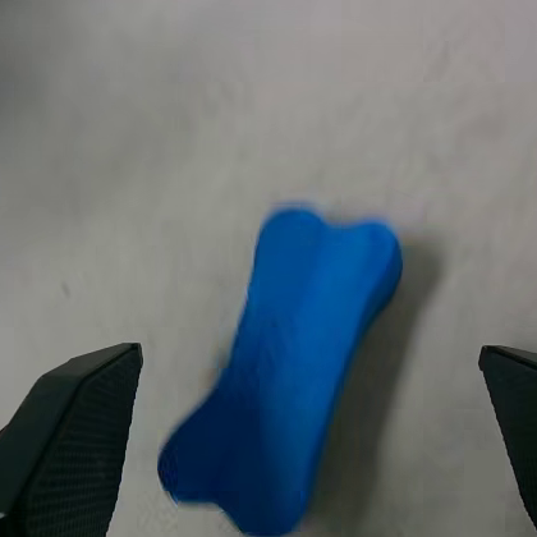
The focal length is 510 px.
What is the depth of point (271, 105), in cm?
14.3
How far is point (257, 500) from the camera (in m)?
0.097
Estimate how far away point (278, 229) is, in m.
0.120
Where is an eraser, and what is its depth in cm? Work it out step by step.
Pixel: (285, 365)
Opposite edges: (222, 509), (337, 223)
Span in the image = sqrt((337 - 222)^2 + (509 - 223)^2) = 308 px
Real span ≈ 6.6 cm
Depth = focal length * real span / span in the image = 510 * 6.6 / 308 = 10.9 cm
